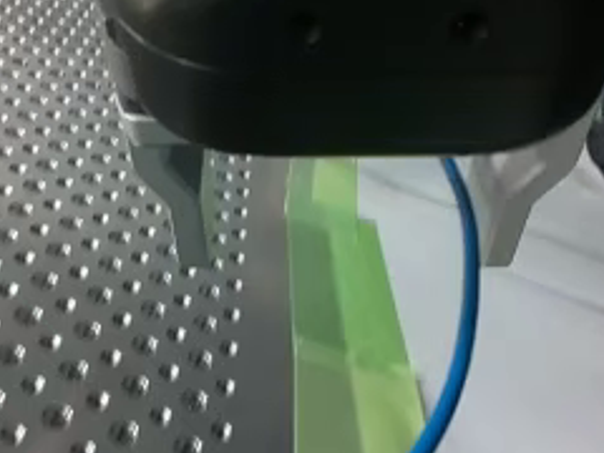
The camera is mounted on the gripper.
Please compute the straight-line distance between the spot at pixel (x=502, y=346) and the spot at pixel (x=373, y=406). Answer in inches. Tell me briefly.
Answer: ~3.9 inches
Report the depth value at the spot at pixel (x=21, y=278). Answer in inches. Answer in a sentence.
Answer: I'd say 10.6 inches.
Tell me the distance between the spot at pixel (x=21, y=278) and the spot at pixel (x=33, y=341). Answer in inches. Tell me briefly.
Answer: Around 1.3 inches, point to point.
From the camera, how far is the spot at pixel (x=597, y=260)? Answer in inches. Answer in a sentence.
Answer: Its depth is about 19.0 inches.
